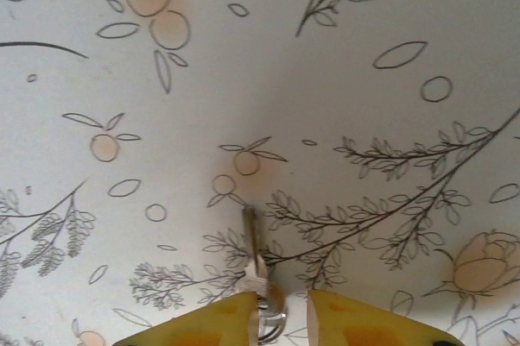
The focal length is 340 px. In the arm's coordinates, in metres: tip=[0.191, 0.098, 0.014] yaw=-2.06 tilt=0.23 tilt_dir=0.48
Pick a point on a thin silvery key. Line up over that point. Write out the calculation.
Thin silvery key: at (256, 279)
Spot straight below the gripper: (286, 296)
Offset right in the image ≈ -0.009 m
Offset up in the image ≈ 0.004 m
Image right, in the arm's axes = (cos(yaw), sin(yaw)) = (cos(-2.06), sin(-2.06)) = (-0.470, -0.883)
Image up, in the arm's axes = (-sin(yaw), cos(yaw)) = (0.883, -0.470)
Move = offset right * image right + offset up * image up = -0.009 * (-0.470, -0.883) + 0.004 * (0.883, -0.470) = (0.008, 0.006) m
New position = tip + move = (0.191, 0.098) + (0.008, 0.006) = (0.199, 0.104) m
Distance to move = sqrt(0.008^2 + 0.006^2) = 0.010 m
Lined up before moving (within 0.02 m)? 0.010 < 0.02, so yes
